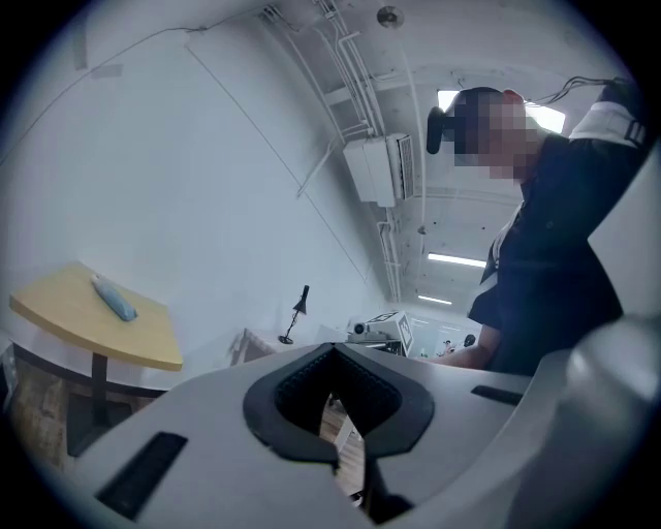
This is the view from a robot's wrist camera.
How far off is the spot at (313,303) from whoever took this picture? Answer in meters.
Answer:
1.96
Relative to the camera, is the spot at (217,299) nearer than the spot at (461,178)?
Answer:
yes
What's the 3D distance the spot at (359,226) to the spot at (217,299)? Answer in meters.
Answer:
2.45
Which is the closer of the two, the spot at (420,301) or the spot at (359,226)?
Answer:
spot at (359,226)
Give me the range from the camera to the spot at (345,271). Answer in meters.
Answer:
2.56
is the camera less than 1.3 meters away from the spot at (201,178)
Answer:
yes
